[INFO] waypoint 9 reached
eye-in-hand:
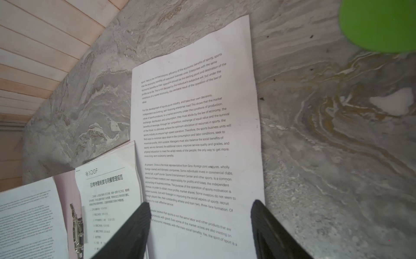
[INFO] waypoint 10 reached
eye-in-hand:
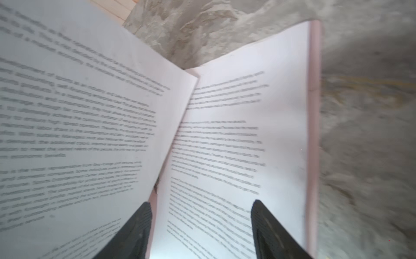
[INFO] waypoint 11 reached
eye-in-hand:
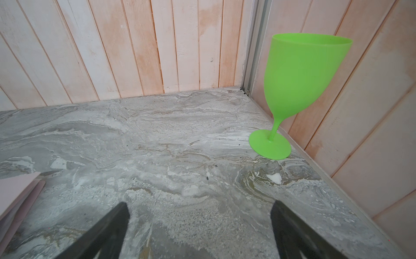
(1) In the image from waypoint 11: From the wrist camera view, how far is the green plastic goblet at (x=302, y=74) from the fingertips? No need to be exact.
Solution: 0.20 meters.
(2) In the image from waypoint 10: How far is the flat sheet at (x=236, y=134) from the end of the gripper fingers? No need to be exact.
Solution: 0.09 meters.
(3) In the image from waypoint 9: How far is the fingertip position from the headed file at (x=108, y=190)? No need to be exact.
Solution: 0.26 meters.
